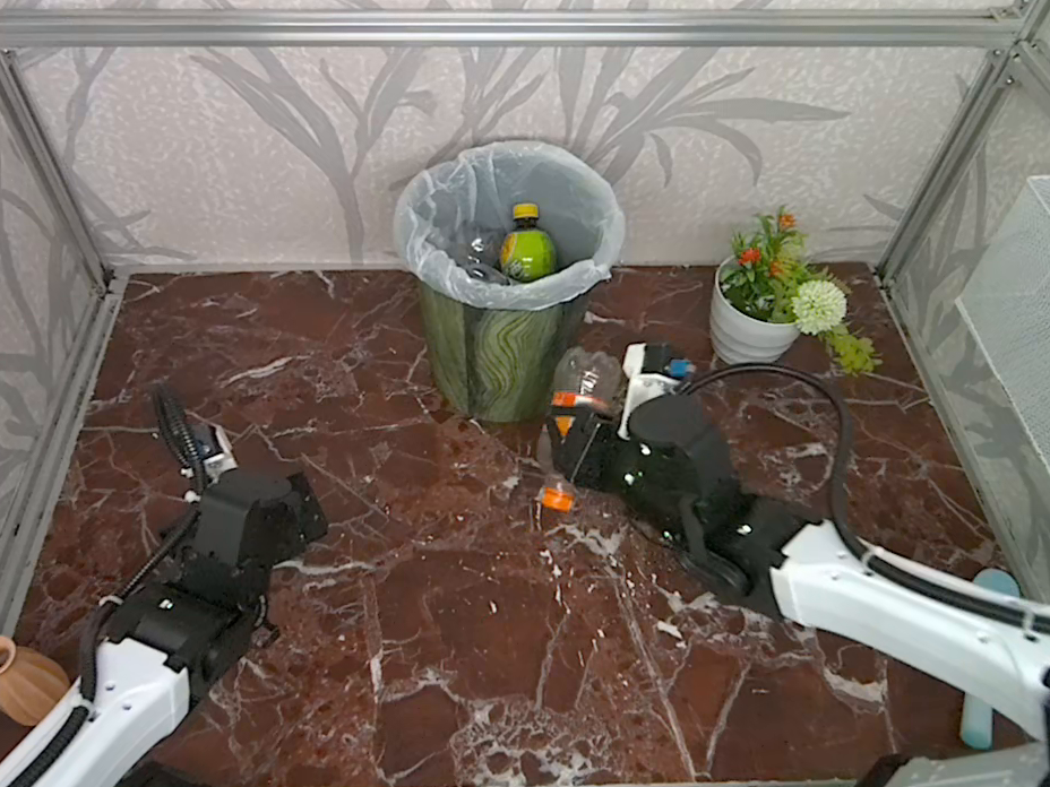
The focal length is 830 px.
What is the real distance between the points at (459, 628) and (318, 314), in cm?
49.7
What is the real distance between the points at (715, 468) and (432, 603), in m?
0.410
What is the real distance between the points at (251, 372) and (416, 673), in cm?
46.2
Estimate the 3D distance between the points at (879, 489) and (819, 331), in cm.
20.5
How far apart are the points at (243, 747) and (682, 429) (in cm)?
54.1
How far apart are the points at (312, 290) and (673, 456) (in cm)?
72.0
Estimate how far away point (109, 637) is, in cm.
56.9
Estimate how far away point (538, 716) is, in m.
0.838
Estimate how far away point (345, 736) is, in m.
0.825
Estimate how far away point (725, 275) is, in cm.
106.0
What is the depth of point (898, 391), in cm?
109.9
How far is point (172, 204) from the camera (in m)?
1.178
